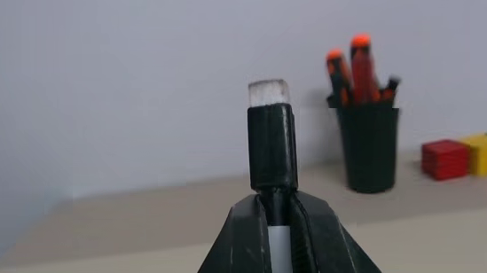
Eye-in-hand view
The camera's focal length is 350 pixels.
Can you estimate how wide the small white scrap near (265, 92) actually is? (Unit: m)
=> 0.013
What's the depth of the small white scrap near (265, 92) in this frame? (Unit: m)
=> 0.114
